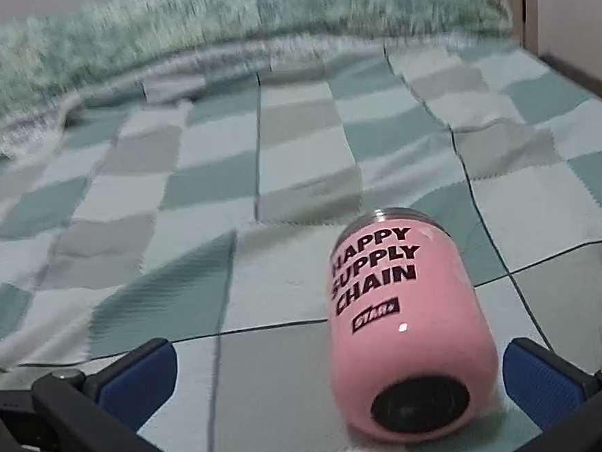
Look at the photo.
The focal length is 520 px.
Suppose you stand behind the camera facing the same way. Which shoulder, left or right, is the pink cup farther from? Left
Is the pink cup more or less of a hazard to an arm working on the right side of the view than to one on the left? More
